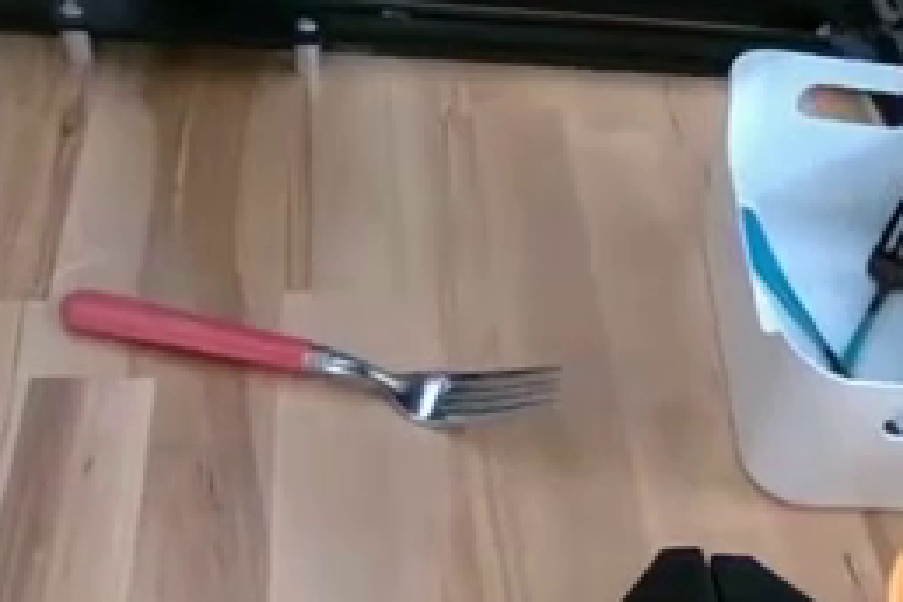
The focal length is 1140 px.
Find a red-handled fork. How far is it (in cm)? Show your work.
Pixel: (439, 400)
Edge pixels: (65, 325), (541, 405)
Size in pixels = √((541 - 65)² + (405 - 325)²) = 483 px
Physical size ≈ 18.4 cm
Depth = focal length · physical size / size in pixels = 1140 · 18.4 / 483 = 43.4 cm
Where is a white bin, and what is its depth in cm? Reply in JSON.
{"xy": [820, 169], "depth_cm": 53.8}
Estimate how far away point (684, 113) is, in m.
0.60
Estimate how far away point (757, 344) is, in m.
0.42
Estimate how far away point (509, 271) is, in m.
0.50
